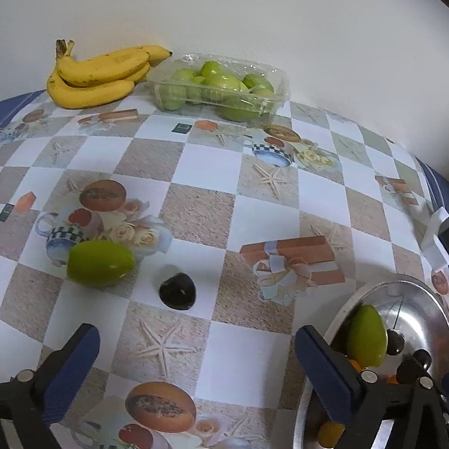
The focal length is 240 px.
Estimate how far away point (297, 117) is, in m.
0.295
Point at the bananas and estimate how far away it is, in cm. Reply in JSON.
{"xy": [98, 76], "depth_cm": 26.0}
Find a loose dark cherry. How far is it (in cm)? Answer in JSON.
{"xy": [177, 291], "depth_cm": 16.5}
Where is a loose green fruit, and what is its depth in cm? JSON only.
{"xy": [101, 263], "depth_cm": 16.2}
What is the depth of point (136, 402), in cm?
14.9
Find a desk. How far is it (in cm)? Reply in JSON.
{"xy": [202, 185], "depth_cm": 22.8}
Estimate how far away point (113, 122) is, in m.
0.276
